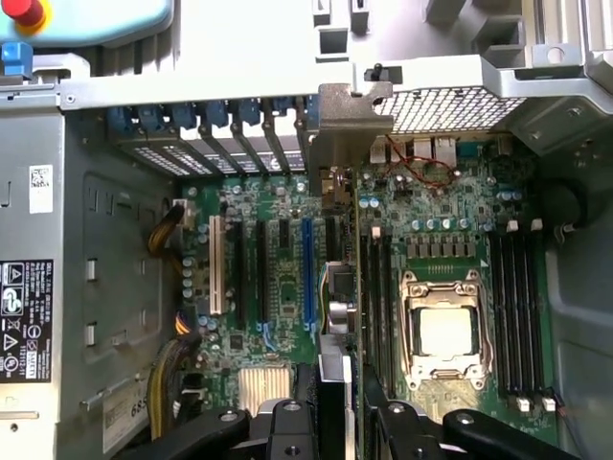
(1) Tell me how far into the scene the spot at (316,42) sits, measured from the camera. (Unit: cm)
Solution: 32.9 cm.
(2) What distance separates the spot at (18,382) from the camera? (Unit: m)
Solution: 0.195 m.
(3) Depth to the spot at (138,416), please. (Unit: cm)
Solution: 27.5 cm.
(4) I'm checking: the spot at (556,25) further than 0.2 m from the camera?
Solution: Yes.
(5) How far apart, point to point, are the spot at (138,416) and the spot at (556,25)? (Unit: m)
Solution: 0.506 m.
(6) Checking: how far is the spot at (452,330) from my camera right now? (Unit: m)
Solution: 0.321 m.
